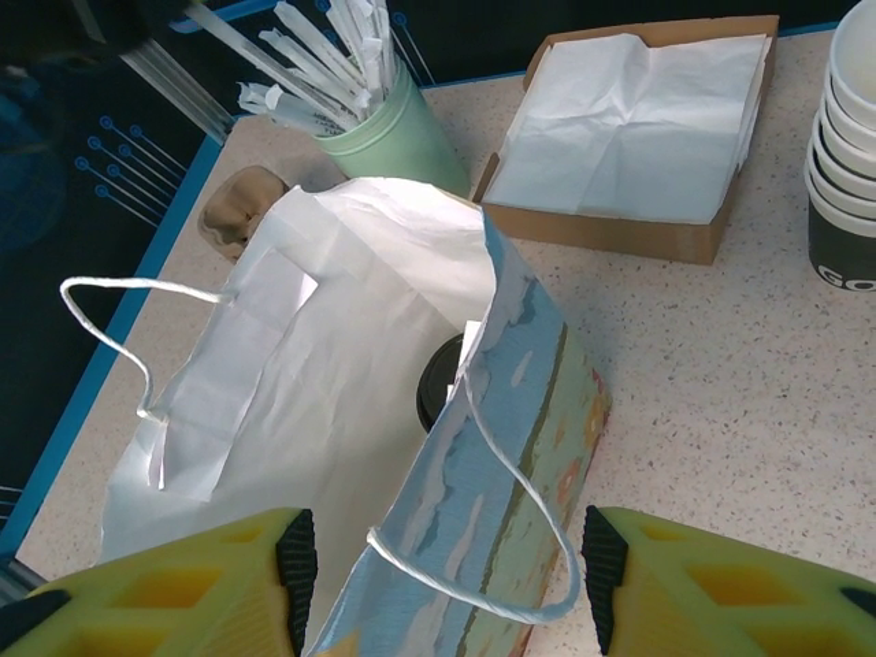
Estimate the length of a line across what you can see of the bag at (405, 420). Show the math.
True span ≈ 29.7 cm
Edge pixels: (119, 463), (602, 391)
Span in pixels = sqrt((602 - 119)^2 + (463 - 391)^2) = 488 px
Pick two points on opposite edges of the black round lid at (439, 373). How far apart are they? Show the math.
True span ≈ 6.1 cm
Edge pixels: (420, 422), (454, 337)
Span in pixels = sqrt((454 - 420)^2 + (422 - 337)^2) = 92 px
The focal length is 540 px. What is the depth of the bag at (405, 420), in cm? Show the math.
Distance from the camera = focal length * true span / span in pixels = 540 * 29.7 / 488 = 32.9 cm
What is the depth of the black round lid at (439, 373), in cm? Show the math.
Distance from the camera = focal length * true span / span in pixels = 540 * 6.1 / 92 = 35.8 cm
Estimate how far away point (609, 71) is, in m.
0.50
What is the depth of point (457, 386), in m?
0.20
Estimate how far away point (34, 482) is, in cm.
73.5
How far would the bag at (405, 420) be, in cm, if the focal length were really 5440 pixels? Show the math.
Distance from the camera = focal length * true span / span in pixels = 5440 * 29.7 / 488 = 331.1 cm
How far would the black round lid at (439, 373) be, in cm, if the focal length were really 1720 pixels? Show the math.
Distance from the camera = focal length * true span / span in pixels = 1720 * 6.1 / 92 = 114.0 cm
